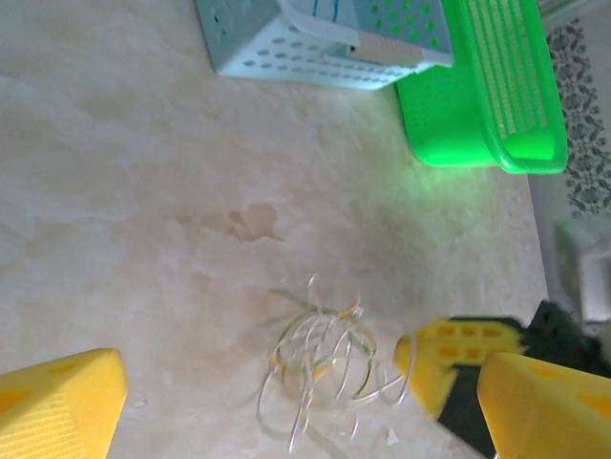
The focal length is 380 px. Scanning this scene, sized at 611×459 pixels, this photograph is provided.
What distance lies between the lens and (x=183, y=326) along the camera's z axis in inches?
8.43

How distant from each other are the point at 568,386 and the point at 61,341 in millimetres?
194

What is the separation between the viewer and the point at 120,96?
0.697 feet

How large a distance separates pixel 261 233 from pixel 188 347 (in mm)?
88

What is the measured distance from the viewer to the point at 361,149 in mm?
352

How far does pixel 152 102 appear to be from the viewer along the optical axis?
0.224 metres

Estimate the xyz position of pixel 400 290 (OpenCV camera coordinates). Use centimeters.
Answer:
(9.6, 5.4, 35.5)

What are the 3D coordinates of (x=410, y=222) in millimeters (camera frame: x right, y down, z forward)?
(114, -11, 386)

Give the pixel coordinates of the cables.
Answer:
(319,359)

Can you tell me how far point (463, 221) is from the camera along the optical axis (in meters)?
0.466

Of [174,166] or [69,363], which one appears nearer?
[69,363]

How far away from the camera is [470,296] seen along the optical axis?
443 mm

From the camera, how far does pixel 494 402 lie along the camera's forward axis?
89 millimetres

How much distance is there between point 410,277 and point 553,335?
0.563 ft

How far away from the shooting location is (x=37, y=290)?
172mm

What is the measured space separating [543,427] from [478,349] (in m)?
0.132

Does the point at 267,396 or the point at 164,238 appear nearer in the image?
the point at 164,238

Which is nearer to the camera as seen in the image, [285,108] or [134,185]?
[134,185]
